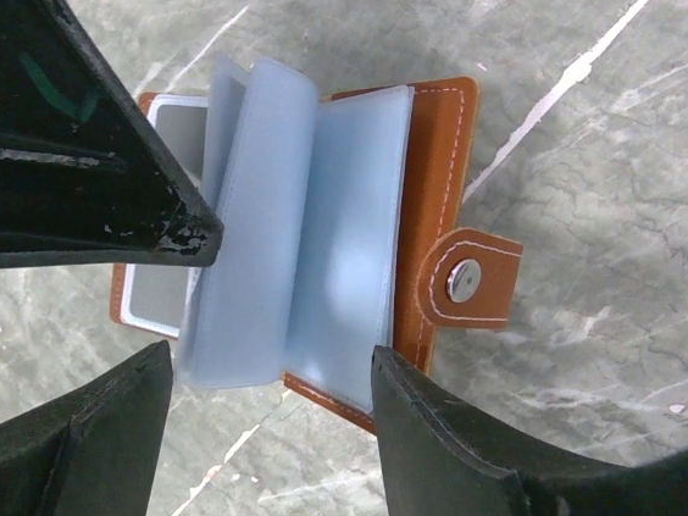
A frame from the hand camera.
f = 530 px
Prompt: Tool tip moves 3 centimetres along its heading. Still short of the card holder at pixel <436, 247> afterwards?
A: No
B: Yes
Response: A

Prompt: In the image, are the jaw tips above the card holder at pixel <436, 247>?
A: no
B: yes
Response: A

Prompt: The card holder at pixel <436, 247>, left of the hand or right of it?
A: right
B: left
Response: A

